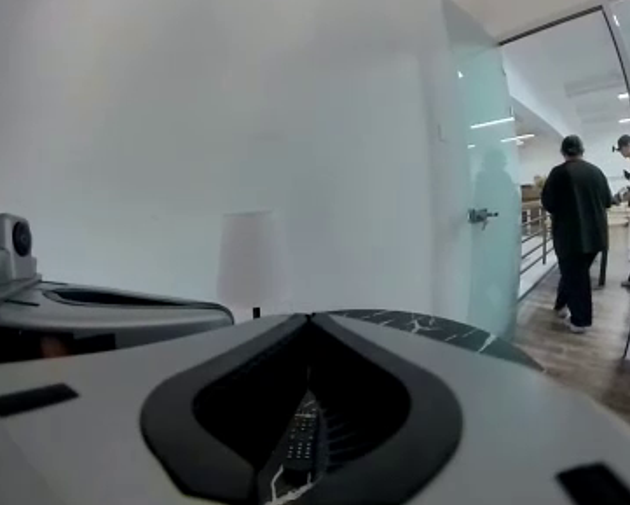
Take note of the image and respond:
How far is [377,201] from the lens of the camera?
1.045 meters

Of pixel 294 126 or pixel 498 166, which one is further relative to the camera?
pixel 498 166

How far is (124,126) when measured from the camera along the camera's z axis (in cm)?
57.0

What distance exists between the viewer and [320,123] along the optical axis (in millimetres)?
862

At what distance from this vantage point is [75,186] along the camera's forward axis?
0.541m

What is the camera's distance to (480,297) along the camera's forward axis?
1.420 meters

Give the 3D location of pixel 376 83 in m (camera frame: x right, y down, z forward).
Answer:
(0.268, -0.714, 0.957)

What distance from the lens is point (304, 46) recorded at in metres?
0.774

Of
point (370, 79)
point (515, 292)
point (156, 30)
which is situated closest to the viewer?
point (156, 30)

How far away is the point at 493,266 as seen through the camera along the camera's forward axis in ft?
4.806

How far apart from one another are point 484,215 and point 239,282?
1274 millimetres

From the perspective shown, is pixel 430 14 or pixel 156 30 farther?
pixel 430 14

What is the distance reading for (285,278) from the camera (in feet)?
1.796

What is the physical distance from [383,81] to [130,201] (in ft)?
3.543

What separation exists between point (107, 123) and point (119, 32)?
0.288 meters

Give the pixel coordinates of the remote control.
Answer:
[302,434]

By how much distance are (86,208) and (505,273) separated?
6.999 feet

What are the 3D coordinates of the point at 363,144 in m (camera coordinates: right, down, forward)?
(0.197, -0.423, 0.972)
